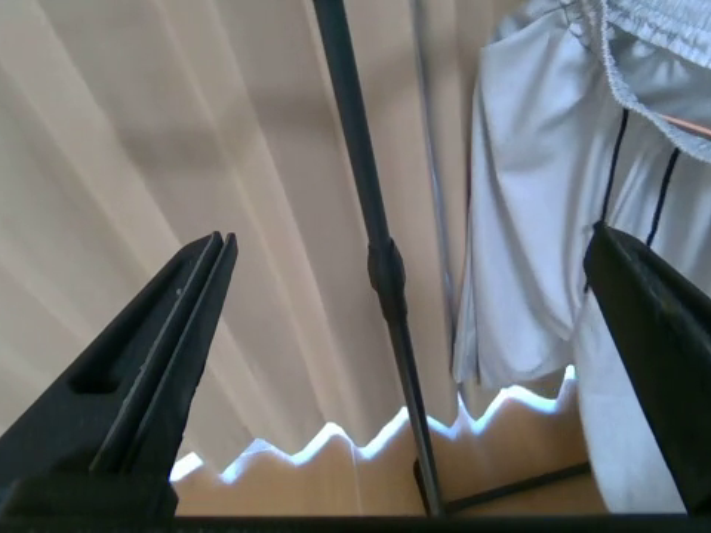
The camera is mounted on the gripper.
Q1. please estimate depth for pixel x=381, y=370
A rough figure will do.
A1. roughly 0.92 metres

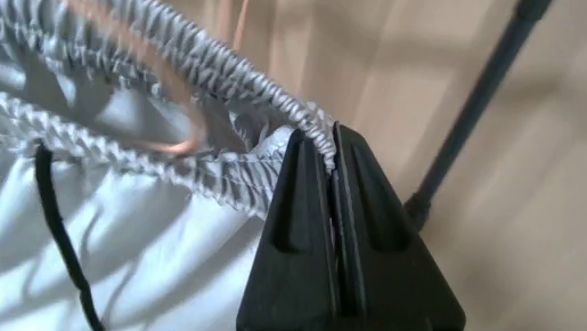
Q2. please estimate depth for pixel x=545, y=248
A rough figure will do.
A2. roughly 0.69 metres

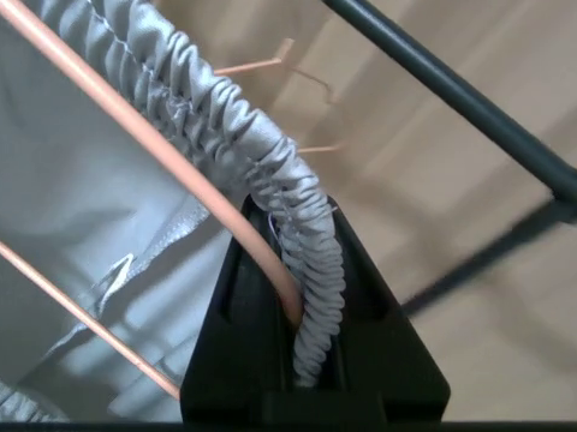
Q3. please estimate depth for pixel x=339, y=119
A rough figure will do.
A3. roughly 0.53 metres

